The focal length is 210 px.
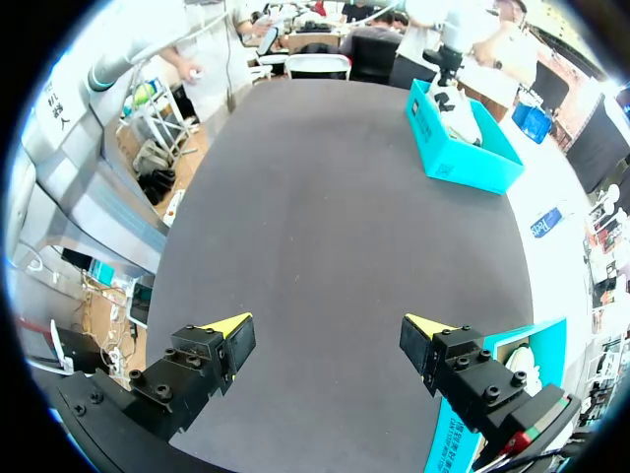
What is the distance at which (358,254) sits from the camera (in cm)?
39.7

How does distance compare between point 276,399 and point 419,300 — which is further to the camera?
point 419,300

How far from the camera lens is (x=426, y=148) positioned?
1.569 ft

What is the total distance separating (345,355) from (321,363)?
4.3 centimetres

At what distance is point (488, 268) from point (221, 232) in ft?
2.046

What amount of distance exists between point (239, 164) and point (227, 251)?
253mm

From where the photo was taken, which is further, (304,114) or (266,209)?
(304,114)

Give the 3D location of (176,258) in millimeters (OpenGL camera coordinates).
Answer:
(-349, -37, -381)

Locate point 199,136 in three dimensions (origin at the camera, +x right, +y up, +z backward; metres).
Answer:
(-1.396, 1.141, -1.700)

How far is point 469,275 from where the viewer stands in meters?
0.381

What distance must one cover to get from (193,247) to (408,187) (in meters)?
0.523

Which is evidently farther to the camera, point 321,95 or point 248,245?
point 321,95

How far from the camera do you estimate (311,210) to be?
435 millimetres

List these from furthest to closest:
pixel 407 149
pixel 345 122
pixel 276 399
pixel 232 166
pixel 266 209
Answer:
pixel 345 122, pixel 407 149, pixel 232 166, pixel 266 209, pixel 276 399

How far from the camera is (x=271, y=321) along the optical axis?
0.341 metres

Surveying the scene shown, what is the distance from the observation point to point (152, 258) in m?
0.607

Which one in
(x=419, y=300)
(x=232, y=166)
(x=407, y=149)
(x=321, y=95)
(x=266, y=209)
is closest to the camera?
(x=419, y=300)

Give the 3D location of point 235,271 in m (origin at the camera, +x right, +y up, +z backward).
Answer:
(-0.183, -0.057, -0.377)

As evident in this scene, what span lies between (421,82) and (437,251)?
1.951 ft

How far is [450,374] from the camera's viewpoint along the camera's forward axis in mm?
54

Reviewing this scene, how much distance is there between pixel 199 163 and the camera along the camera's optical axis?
1.520 metres

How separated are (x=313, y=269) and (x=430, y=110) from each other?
0.504 meters

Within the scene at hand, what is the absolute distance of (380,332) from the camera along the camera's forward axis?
33.8cm
